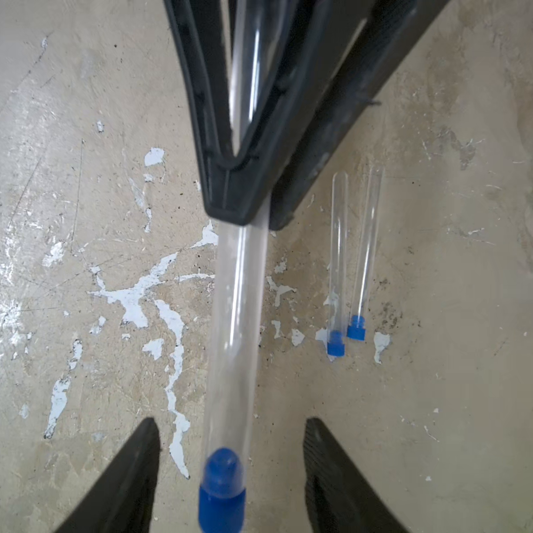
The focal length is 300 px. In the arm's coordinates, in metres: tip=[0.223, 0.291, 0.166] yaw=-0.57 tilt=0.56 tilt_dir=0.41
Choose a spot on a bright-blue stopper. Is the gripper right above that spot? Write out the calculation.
Bright-blue stopper: at (221, 482)
Where the gripper would land: (232, 436)
Error right in the image: about -0.004 m
Error up in the image: about -0.010 m
Image right, in the arm's axes = (cos(yaw), sin(yaw)) = (cos(-0.57), sin(-0.57)) = (0.842, -0.540)
Image up, in the arm's axes = (-sin(yaw), cos(yaw)) = (0.540, 0.842)
Move = error right * image right + error up * image up = -0.004 * (0.842, -0.540) + (-0.010) * (0.540, 0.842) = (-0.009, -0.006) m
Target = tip + move = (0.223, 0.291) + (-0.009, -0.006) = (0.214, 0.285) m
Length of the move = sqrt((-0.009)^2 + (-0.006)^2) = 0.011 m
Lined up (within 0.02 m)? 0.011 < 0.02, so yes
